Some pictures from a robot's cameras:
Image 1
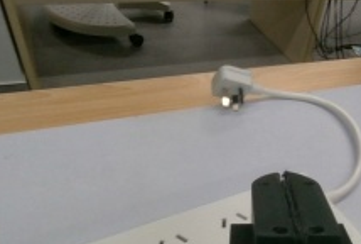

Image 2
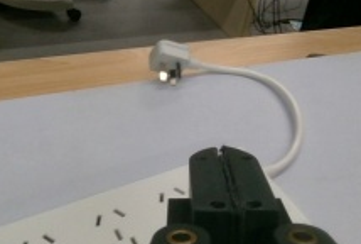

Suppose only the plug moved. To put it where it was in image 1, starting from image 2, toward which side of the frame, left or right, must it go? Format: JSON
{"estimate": "right"}

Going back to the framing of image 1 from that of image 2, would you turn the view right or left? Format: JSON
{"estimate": "left"}

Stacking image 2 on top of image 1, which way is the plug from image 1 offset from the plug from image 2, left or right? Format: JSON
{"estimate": "right"}

